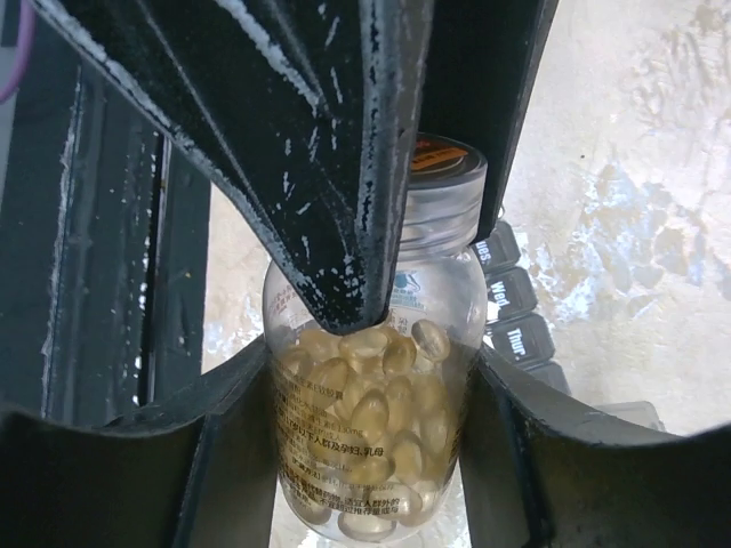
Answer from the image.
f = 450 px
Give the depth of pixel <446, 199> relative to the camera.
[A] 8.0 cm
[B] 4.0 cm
A

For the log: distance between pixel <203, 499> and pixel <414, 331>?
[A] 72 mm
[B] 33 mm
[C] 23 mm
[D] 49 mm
D

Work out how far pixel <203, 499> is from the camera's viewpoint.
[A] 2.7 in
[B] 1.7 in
A

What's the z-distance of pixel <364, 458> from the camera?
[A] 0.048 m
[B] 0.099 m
B

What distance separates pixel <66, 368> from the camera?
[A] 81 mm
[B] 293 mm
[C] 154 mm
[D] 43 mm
B

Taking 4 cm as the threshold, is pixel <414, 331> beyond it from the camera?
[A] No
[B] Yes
B

